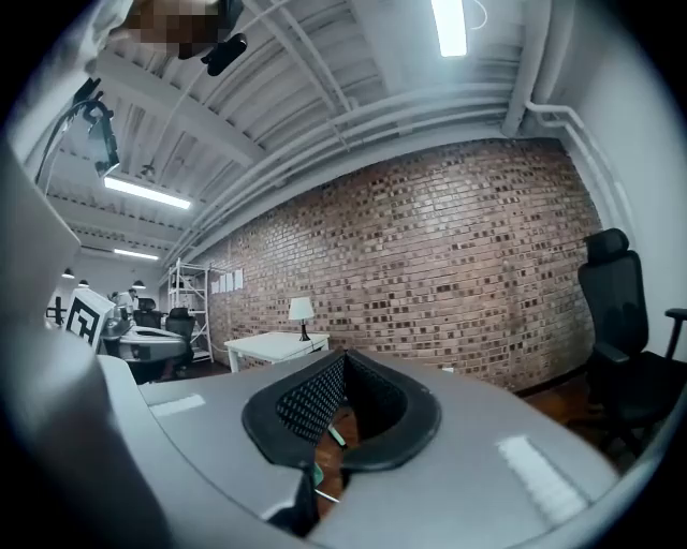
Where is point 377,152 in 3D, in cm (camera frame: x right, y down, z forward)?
(33.9, -127.0, 150.0)

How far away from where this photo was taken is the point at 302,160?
1593 mm

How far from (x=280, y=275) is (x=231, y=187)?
1340mm

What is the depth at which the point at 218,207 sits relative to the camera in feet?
7.58

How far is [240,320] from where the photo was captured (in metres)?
2.08

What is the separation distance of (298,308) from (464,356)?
4.490 ft

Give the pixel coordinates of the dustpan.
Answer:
(317, 473)

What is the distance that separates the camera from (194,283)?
299.0 cm

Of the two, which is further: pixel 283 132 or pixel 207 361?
pixel 207 361

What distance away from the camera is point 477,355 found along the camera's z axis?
3.124 ft

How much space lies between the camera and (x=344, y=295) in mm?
1465

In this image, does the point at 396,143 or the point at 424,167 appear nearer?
the point at 424,167

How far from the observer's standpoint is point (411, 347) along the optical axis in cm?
117.1

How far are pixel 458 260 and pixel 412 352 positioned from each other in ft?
2.67

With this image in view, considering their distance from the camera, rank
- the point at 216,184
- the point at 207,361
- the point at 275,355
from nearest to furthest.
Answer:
the point at 275,355 < the point at 216,184 < the point at 207,361

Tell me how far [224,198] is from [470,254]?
11.384 feet

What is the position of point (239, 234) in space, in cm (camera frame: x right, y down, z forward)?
(-173.0, -59.5, 234.0)

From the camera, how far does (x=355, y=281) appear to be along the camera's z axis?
143.6 cm
